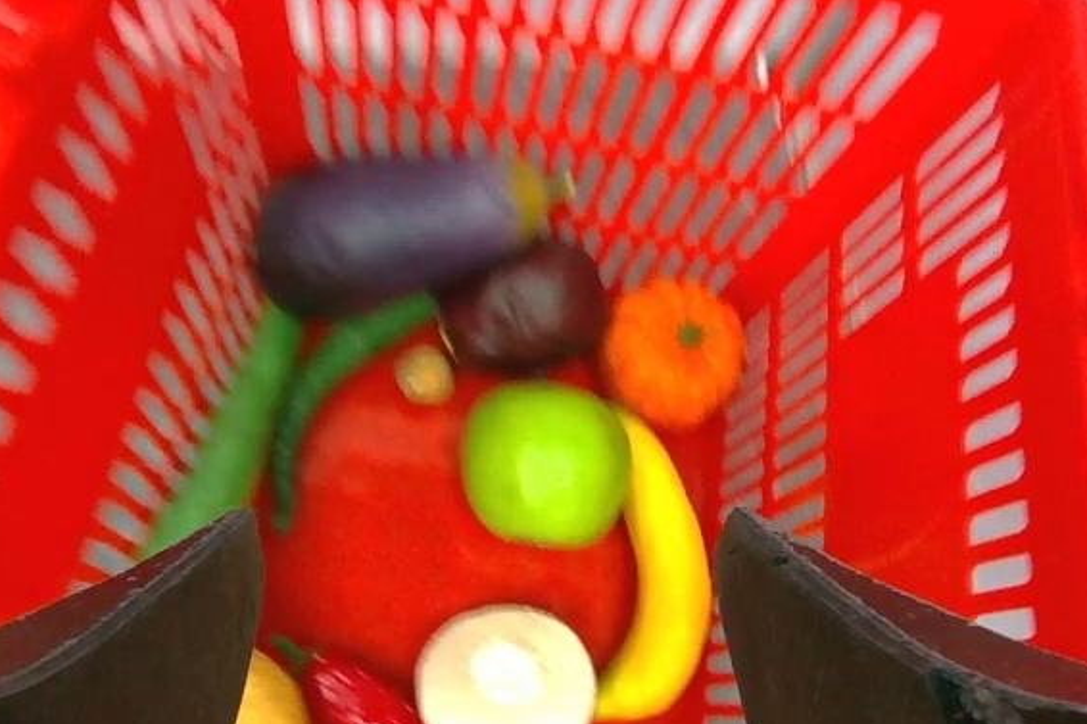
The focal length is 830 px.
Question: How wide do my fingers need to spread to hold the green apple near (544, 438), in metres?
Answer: 0.077 m

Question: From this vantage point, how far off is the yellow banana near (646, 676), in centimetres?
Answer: 37.9 cm

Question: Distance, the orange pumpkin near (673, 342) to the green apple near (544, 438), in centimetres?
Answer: 9.6 cm

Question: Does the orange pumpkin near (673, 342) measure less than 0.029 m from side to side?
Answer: nope

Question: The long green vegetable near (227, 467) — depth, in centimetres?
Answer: 34.8 cm

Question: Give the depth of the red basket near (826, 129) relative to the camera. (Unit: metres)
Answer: 0.342 m

